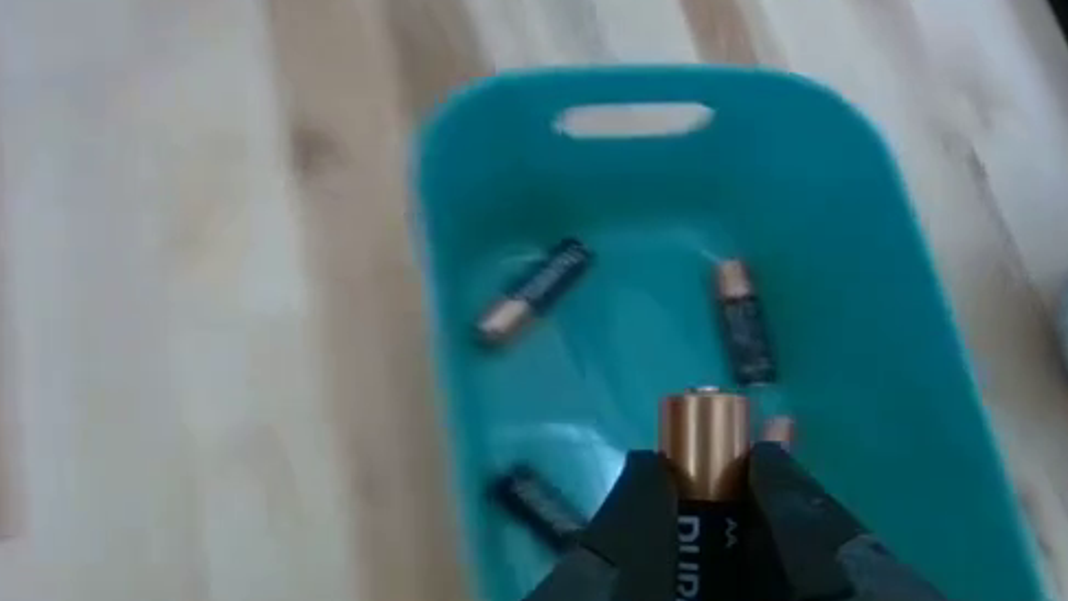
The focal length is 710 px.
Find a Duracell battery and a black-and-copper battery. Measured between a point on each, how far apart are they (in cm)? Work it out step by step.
Duracell battery: at (536, 288), depth ≈ 24.5 cm
Black-and-copper battery: at (707, 413), depth ≈ 9.9 cm
Difference in the image plane ≈ 5.0 cm
Depth difference = 24.5 − 9.9 = 14.6 cm
Straight-line distance = √(difference in the image plane² + depth difference²) = √(5.0² + 14.6²) = 15.4 cm
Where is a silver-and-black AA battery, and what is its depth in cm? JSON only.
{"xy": [531, 496], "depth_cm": 22.3}
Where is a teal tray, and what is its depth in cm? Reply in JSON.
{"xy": [768, 187], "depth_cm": 24.8}
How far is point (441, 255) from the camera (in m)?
0.212
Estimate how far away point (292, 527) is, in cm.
21.7
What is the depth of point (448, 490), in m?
0.232
